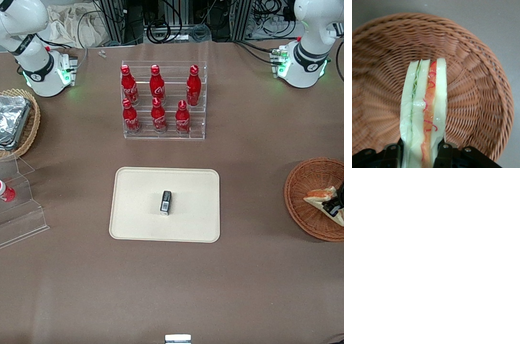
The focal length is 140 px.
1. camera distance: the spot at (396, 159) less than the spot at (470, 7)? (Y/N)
Y
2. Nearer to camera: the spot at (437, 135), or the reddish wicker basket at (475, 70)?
The spot at (437, 135) is nearer the lens.
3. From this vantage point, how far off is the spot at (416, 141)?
0.126 metres from the camera.
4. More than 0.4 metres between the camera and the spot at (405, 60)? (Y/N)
N
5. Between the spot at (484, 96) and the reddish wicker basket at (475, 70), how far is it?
Estimated: 0.046 metres.
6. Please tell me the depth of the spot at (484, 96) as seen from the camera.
Around 0.217 metres.
